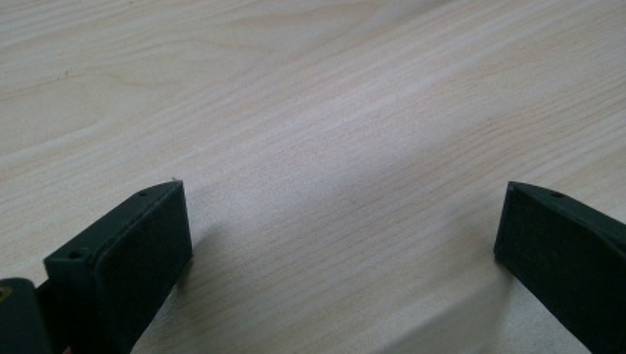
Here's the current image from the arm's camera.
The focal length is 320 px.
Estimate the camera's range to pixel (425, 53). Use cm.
13.5 cm.
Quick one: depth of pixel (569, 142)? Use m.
0.116 m.
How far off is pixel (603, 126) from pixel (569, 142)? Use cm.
1.6 cm.
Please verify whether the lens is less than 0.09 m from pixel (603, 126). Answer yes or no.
No.
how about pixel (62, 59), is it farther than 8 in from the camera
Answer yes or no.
No.
